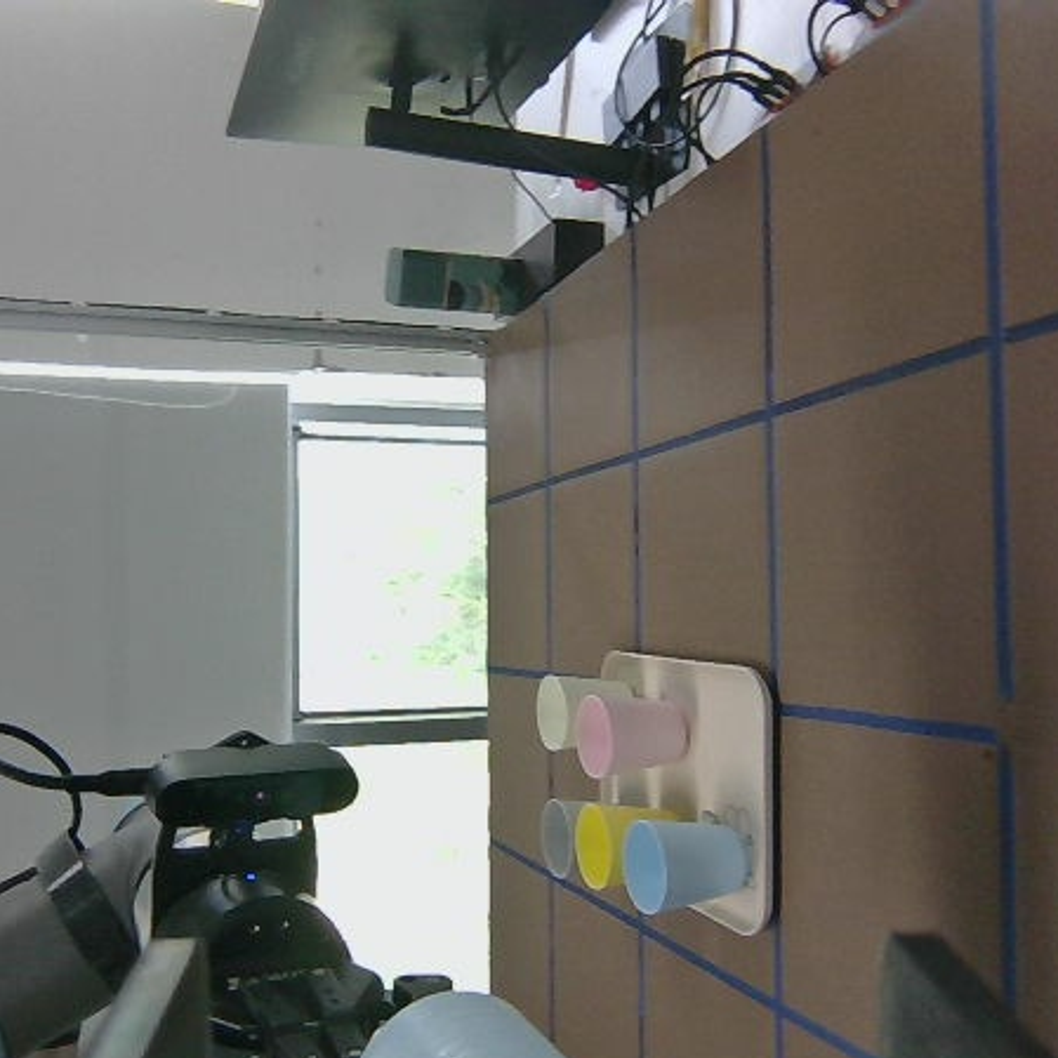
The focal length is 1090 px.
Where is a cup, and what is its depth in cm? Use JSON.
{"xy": [677, 861], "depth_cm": 87.2}
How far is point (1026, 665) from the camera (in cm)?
62.9
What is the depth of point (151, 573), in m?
2.403
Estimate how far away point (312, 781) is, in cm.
45.0
